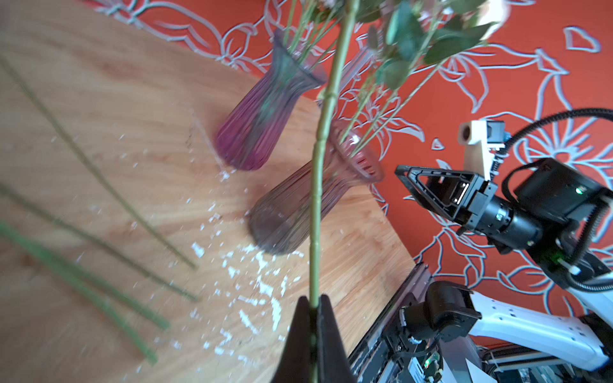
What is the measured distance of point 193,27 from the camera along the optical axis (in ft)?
1.712

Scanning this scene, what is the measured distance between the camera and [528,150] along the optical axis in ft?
1.938

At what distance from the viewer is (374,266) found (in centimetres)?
54.3

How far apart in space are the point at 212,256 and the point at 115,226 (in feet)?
0.370

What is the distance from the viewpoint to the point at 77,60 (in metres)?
0.324

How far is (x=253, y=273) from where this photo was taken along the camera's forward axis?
0.324m

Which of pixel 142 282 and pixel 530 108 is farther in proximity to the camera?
pixel 530 108

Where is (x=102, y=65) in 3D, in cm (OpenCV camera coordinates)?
(-33.7, -18.2, 34.7)

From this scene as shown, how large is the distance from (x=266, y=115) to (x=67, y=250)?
0.279 meters

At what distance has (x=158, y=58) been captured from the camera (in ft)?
1.448

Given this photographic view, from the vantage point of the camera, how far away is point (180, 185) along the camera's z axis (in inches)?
12.76

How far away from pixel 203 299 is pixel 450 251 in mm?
750

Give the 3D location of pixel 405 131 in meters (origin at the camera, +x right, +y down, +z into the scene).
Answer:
(0.350, -0.186, 0.789)

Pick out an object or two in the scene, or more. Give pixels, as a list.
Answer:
- long-stemmed white rose (320, 159)

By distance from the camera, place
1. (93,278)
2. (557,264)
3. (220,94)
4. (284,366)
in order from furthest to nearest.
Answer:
(220,94) > (557,264) > (93,278) > (284,366)

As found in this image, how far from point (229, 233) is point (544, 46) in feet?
2.921

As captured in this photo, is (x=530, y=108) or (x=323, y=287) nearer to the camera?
(x=323, y=287)

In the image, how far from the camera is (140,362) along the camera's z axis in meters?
0.201
